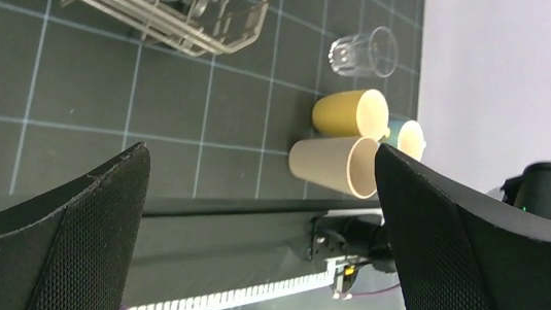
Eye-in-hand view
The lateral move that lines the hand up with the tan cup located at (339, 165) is 9.9 cm right.
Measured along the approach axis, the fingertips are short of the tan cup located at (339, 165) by 20.4 cm.
